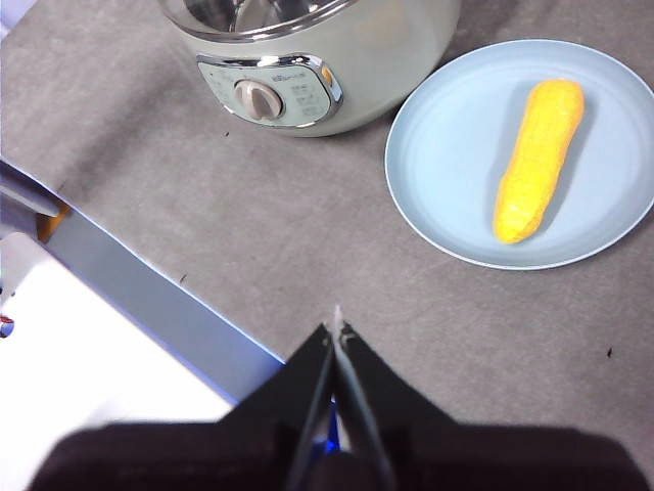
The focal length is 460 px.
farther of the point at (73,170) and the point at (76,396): The point at (73,170)
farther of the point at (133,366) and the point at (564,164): The point at (133,366)
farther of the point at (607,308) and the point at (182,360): The point at (182,360)
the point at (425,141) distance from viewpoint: 15.6 in
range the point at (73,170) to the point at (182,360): 11.1 in
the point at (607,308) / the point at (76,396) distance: 17.3 in
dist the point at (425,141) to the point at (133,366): 12.8 in
